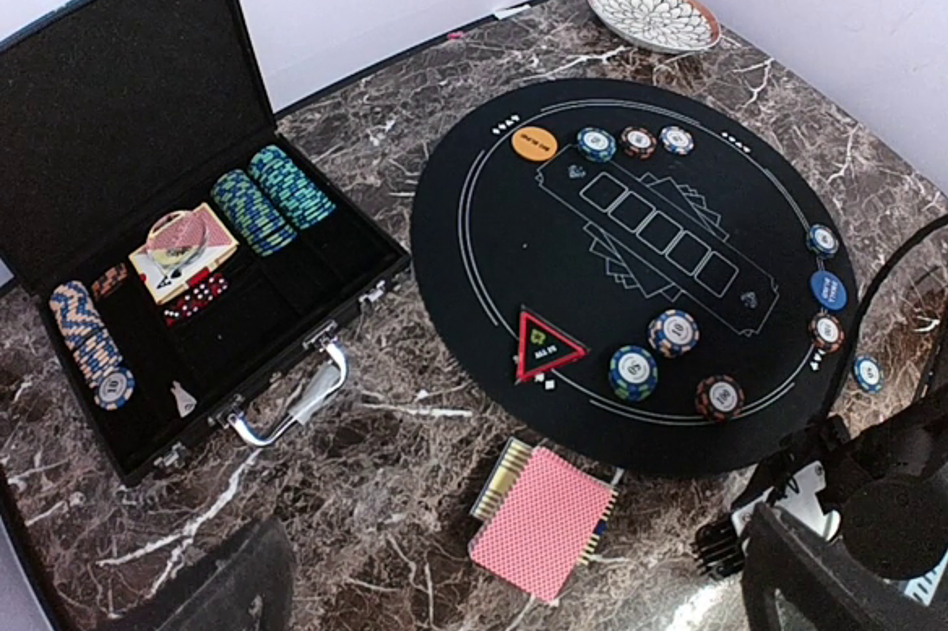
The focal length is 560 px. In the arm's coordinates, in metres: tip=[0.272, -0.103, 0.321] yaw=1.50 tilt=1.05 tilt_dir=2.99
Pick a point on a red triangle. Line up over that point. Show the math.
Red triangle: pixel (560, 347)
Going straight down, the gripper lands at: (455, 590)
Gap right in the image ≈ 0.082 m
Gap up in the image ≈ 0.193 m
Image right, in the arm's axes = (cos(yaw), sin(yaw)) = (cos(1.50), sin(1.50)) = (0.071, 0.997)
Image up, in the arm's axes = (-sin(yaw), cos(yaw)) = (-0.997, 0.071)
Move = gap right * image right + gap up * image up = 0.082 * (0.071, 0.997) + 0.193 * (-0.997, 0.071) = (-0.187, 0.095) m
Goal = tip + move = (0.272, -0.103) + (-0.187, 0.095) = (0.085, -0.008) m
Distance to move = sqrt((-0.187)^2 + 0.095^2) = 0.210 m
Lined up before the move (within 0.02 m)? 0.210 >= 0.02, so no
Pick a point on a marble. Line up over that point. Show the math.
Marble: pixel (374, 489)
Going straight down, the gripper lands at: (455, 590)
Gap right in the image ≈ -0.061 m
Gap up in the image ≈ 0.072 m
Image right, in the arm's axes = (cos(yaw), sin(yaw)) = (cos(1.50), sin(1.50)) = (0.071, 0.997)
Image up, in the arm's axes = (-sin(yaw), cos(yaw)) = (-0.997, 0.071)
Move = gap right * image right + gap up * image up = -0.061 * (0.071, 0.997) + 0.072 * (-0.997, 0.071) = (-0.076, -0.056) m
Goal = tip + move = (0.272, -0.103) + (-0.076, -0.056) = (0.196, -0.159) m
Distance to move = sqrt((-0.076)^2 + (-0.056)^2) = 0.094 m
Lined up before the move (within 0.02 m)? 0.094 >= 0.02, so no
